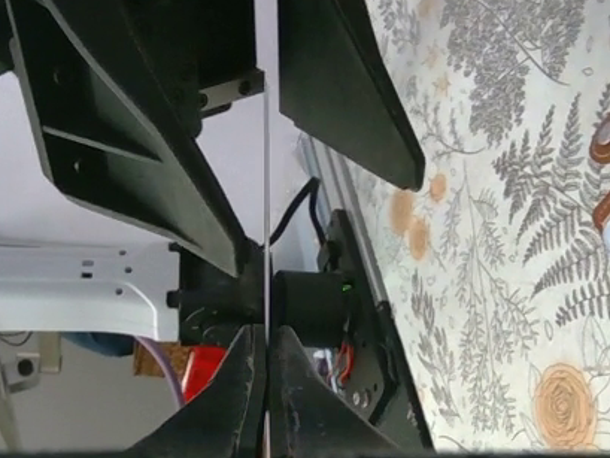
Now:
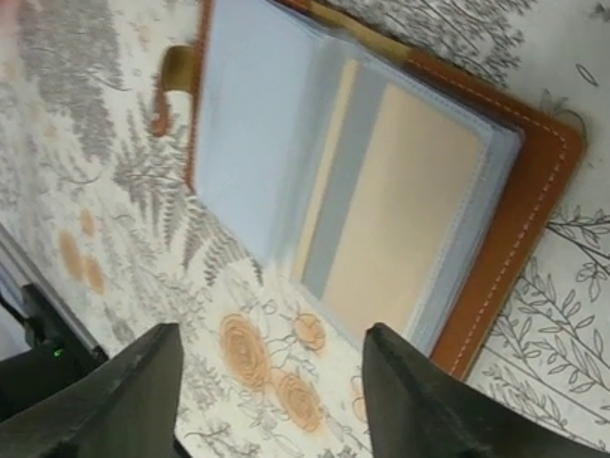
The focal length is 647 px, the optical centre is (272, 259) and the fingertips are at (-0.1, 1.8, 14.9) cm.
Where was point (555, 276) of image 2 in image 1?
out of view
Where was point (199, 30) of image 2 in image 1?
out of view
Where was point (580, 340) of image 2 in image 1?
out of view
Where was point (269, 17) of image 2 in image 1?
out of view
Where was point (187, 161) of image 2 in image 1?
[606, 194]
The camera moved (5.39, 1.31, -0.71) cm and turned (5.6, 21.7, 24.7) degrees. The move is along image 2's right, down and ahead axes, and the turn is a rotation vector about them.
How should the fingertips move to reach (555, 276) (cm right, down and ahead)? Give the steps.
Same point in image 1: out of view, so can't triangulate
Estimated depth ~ 17.2 cm
Right of the camera = (x - centre x) * depth / focal length = (555 - 272) * 17.2 / 647 = 7.5 cm
Down from the camera = (y - centre y) * depth / focal length = (276 - 259) * 17.2 / 647 = 0.5 cm
Offset = (right, down, depth) - fingertips = (7.5, 0.5, 17.2) - (-0.1, 1.8, 14.9) = (7.6, -1.3, 2.3) cm
Between the fingers? no
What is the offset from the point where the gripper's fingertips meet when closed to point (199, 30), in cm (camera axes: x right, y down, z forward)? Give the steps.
Same point in image 1: out of view, so can't triangulate
Estimated depth ~ 25.7 cm
Right of the camera = (x - centre x) * depth / focal length = (199 - 272) * 25.7 / 647 = -2.9 cm
Down from the camera = (y - centre y) * depth / focal length = (30 - 259) * 25.7 / 647 = -9.1 cm
Offset = (right, down, depth) - fingertips = (-2.9, -9.1, 25.7) - (-0.1, 1.8, 14.9) = (-2.8, -10.9, 10.8) cm
Between the fingers? no
